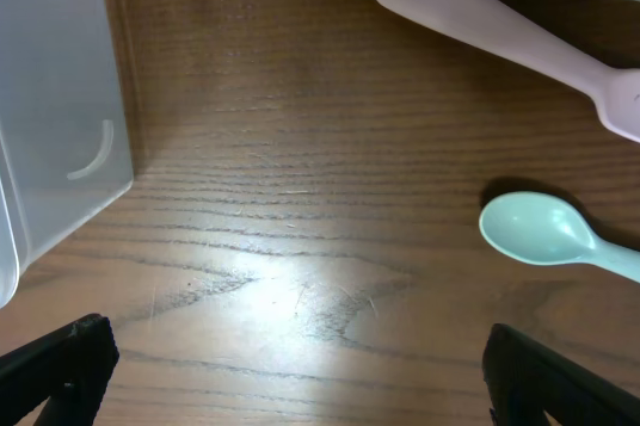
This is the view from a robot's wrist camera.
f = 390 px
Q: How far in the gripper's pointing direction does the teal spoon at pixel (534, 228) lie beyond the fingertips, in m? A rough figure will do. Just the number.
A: 0.09
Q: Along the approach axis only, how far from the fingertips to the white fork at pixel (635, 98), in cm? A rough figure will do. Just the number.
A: 9
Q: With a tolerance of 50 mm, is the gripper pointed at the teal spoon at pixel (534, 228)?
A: No
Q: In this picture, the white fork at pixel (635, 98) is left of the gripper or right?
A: right
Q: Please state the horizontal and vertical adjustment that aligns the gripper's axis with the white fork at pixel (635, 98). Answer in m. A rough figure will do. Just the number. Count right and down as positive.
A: 0.14, -0.05
